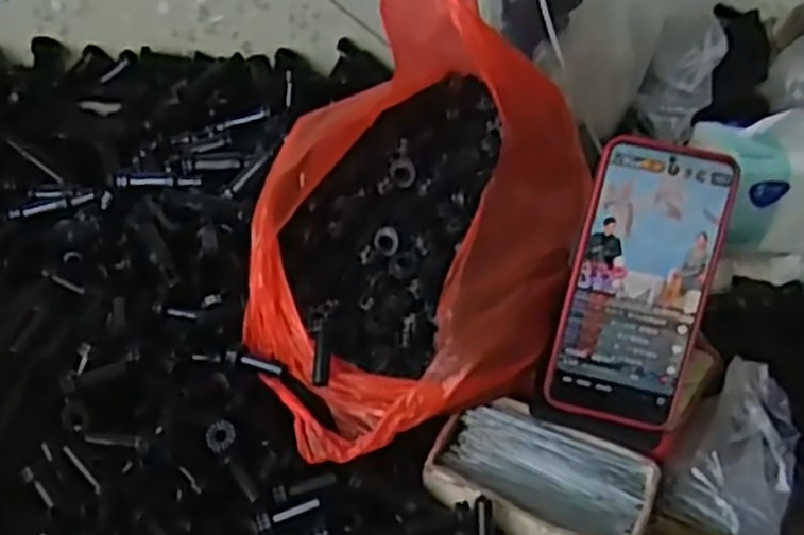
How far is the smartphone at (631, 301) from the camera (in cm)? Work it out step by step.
Edge pixels: (676, 145), (603, 419)
Physical size parallel to the image plane ≈ 16.8 cm
Size in pixels = √((676 - 603)² + (419 - 145)²) = 284 px
Focal length ≈ 850 px
Depth = focal length × physical size / size in pixels = 850 × 16.8 / 284 = 50.3 cm
